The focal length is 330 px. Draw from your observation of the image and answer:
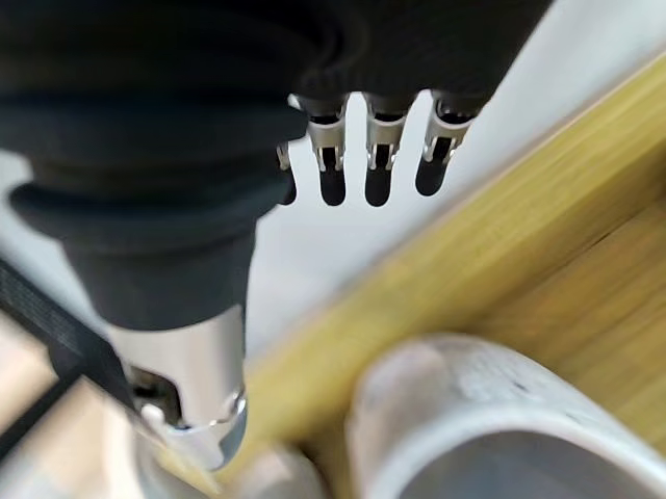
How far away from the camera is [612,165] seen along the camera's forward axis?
16.3 centimetres

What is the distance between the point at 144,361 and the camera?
67 mm

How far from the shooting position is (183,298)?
0.061 m

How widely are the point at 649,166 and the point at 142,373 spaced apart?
238 millimetres

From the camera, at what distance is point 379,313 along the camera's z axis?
7.17 inches

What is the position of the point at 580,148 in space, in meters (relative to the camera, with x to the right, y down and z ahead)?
(0.132, -0.058, 0.164)

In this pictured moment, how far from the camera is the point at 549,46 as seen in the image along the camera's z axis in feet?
0.595

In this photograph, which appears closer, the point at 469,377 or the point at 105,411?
the point at 469,377

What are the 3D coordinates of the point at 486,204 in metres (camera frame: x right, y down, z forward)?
(0.088, -0.031, 0.171)

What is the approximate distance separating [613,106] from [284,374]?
0.219 m

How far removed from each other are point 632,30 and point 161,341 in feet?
0.911

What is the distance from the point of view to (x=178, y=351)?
6.7 centimetres

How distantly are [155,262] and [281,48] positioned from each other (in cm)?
3.8

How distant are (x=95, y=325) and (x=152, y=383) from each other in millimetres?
140

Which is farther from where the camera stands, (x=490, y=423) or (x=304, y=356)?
(x=304, y=356)

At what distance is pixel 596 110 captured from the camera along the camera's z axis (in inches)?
6.38

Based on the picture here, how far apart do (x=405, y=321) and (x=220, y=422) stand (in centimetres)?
12.8

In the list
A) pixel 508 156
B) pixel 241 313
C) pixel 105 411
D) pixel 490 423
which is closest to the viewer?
pixel 241 313

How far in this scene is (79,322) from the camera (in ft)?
0.582

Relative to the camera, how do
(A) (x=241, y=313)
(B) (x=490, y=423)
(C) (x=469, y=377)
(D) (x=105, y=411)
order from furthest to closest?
(D) (x=105, y=411)
(C) (x=469, y=377)
(B) (x=490, y=423)
(A) (x=241, y=313)

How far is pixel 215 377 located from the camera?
70mm

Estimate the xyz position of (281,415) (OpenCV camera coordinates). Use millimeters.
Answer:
(-21, 89, 193)

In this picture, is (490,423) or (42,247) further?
(42,247)
